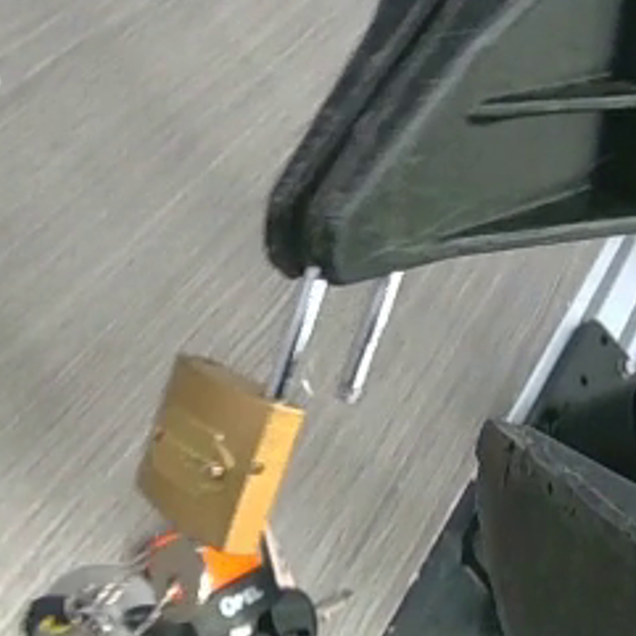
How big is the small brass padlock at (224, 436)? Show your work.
Actual size: about 2.7 cm
Opposite edges: (189, 536), (245, 377)
Size in the image = sqrt((245 - 189)^2 + (536 - 377)^2) = 169 px
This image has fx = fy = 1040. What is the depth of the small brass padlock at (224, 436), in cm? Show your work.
Depth = focal length * actual size / size in the image = 1040 * 2.7 / 169 = 16.6 cm
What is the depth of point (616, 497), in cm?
10.9
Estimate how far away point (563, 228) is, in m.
0.184
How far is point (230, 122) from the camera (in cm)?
51.6
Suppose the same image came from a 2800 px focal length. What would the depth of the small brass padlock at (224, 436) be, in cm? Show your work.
Depth = focal length * actual size / size in the image = 2800 * 2.7 / 169 = 44.7 cm
